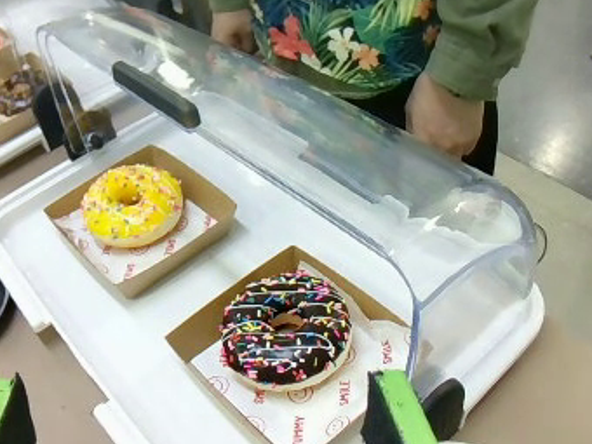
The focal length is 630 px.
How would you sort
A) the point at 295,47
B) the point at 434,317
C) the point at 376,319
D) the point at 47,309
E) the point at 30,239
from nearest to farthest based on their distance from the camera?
the point at 434,317
the point at 376,319
the point at 47,309
the point at 30,239
the point at 295,47

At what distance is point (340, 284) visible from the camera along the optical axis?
1.575 feet

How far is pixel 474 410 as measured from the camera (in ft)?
1.386

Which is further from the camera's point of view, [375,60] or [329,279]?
[375,60]

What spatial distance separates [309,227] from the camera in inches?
21.87

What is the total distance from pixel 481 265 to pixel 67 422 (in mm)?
319

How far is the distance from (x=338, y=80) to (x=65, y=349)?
42.9 cm

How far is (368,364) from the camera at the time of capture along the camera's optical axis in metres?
0.445

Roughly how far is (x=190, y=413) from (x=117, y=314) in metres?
0.118

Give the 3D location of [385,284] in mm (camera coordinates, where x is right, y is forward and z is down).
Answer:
(72, 501, 50)

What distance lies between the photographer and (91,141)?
2.000 ft

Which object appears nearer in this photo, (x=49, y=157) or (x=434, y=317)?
(x=434, y=317)

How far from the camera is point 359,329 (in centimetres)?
45.9

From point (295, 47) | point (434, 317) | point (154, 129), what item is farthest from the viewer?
point (295, 47)

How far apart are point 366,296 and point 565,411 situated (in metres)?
0.171

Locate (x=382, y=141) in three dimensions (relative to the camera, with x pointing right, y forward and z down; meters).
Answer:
(0.052, 0.376, -0.048)

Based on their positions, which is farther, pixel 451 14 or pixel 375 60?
pixel 375 60

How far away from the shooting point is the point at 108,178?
57.2 centimetres

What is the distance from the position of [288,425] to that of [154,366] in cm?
11.7

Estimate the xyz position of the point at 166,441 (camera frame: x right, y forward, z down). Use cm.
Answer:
(-8.9, 42.2, 15.6)

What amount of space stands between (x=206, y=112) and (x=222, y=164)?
25.6cm

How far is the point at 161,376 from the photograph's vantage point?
0.460 meters

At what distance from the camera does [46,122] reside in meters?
0.661
